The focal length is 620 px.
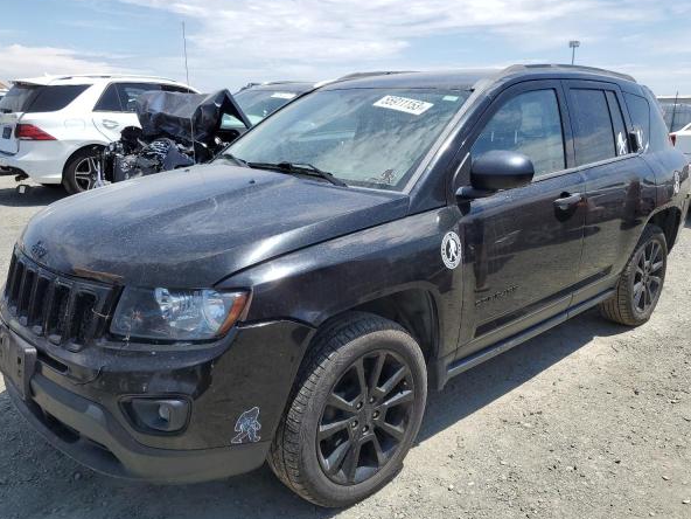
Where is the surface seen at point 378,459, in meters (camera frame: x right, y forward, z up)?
(0.15, 2.79, -0.90)

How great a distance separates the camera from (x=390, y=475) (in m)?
2.87

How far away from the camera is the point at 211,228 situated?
2475mm

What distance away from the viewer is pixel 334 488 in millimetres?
2617

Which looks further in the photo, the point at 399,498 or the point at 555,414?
the point at 555,414

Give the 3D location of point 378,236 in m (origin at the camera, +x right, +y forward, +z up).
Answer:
(0.14, 2.62, 0.10)

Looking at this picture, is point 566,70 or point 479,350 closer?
point 479,350

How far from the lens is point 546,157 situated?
11.9 ft

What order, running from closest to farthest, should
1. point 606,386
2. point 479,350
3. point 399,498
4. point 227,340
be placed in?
point 227,340, point 399,498, point 479,350, point 606,386

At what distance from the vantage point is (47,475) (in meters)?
2.89

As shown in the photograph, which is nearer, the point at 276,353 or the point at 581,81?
the point at 276,353

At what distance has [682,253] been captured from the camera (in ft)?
23.5

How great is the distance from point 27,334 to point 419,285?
164 cm

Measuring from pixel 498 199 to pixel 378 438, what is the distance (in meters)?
1.32

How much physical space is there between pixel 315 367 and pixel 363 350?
233 mm

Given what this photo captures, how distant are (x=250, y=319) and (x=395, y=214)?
0.86 m

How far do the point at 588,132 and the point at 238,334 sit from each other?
2.81 metres

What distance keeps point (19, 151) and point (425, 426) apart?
8.03 meters

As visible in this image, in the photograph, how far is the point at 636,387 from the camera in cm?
390

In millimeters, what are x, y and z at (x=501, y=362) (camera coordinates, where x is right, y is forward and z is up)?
(1052, 4231, -698)

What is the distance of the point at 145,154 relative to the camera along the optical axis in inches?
271

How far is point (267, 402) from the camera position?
2.31 m

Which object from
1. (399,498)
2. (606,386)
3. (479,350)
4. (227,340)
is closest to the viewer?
(227,340)
